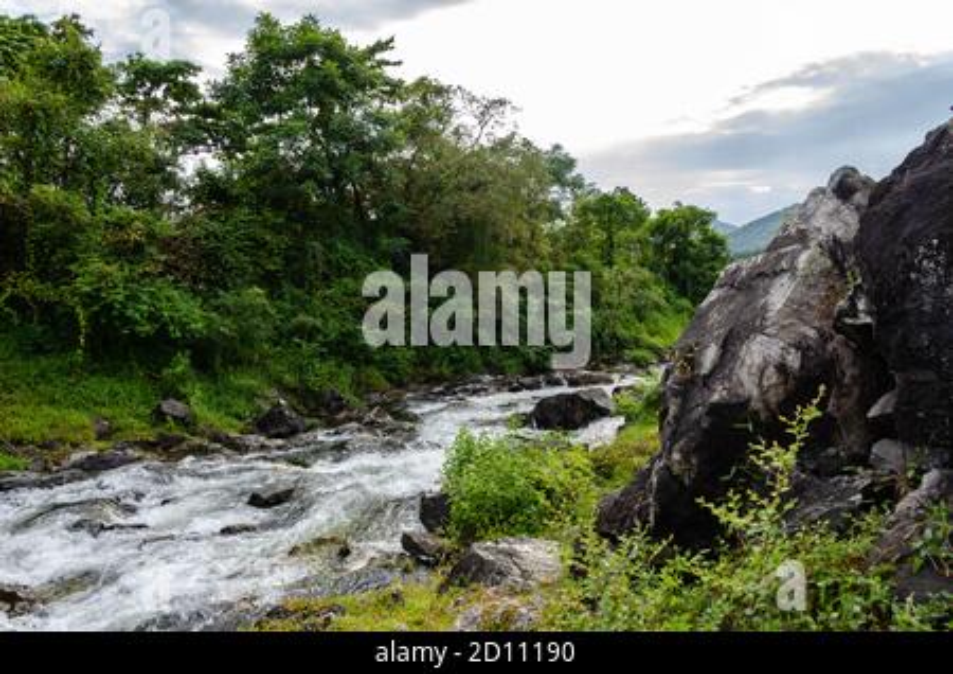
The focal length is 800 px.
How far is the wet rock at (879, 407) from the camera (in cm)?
764.1
